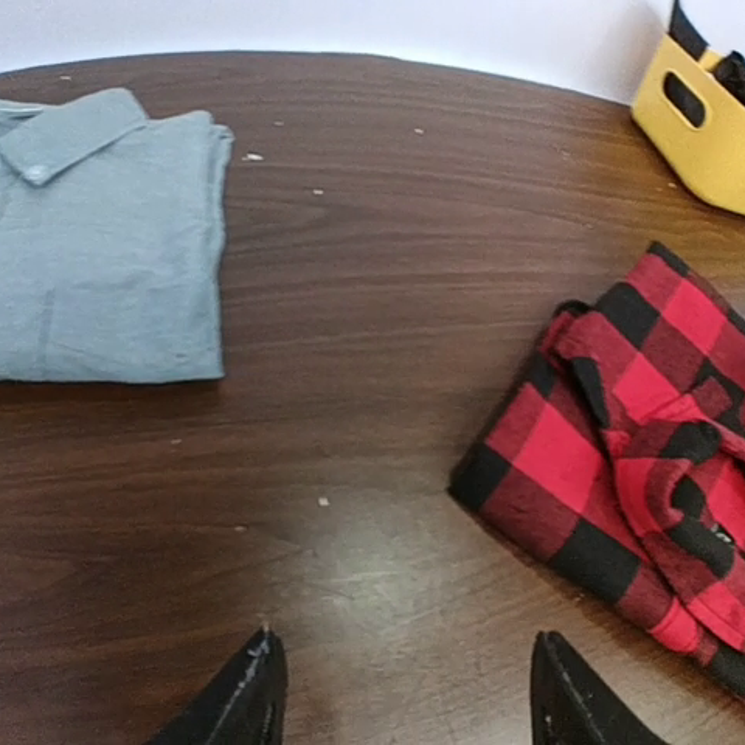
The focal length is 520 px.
Operator: The grey collared shirt @ (59,228) sits toward which compass direction, west or east, if this photo was taken with the camera level and looking north?
Robot: west
Operator: In the camera image, with column numbers increasing leftward, does the flannel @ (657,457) have a larger or smaller column number than the gripper?
Robot: smaller
Operator: Coming at the flannel from the side opposite the gripper: is that from the right or left in the image?
Robot: right
